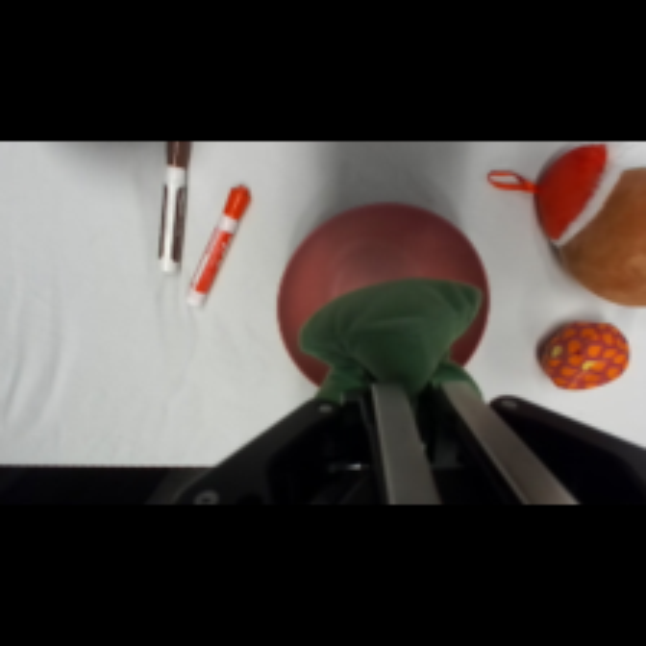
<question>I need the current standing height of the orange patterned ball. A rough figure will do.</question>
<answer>0.04 meters</answer>
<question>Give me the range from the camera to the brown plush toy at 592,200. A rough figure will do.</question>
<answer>0.27 meters</answer>
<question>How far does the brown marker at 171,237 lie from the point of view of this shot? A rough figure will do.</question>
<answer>0.32 meters</answer>
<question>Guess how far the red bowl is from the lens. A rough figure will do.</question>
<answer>0.32 meters</answer>
